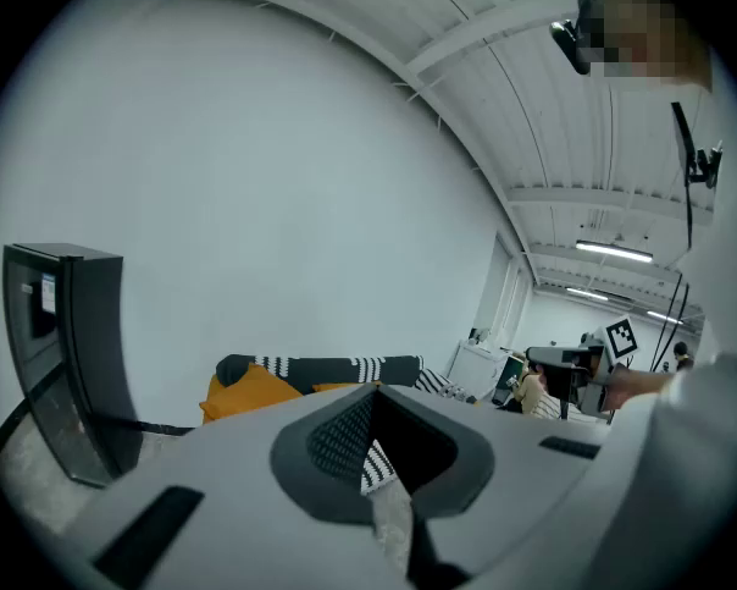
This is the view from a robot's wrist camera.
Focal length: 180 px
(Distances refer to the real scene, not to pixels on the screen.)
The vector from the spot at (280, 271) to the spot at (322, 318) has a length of 36 centimeters.
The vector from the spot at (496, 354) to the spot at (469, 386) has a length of 52 centimeters.
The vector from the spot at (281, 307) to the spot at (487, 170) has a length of 240 centimeters.
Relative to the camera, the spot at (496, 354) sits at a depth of 196 centimeters.
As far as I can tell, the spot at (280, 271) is 88 centimeters from the camera.
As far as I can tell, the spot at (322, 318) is 106 centimeters from the camera.
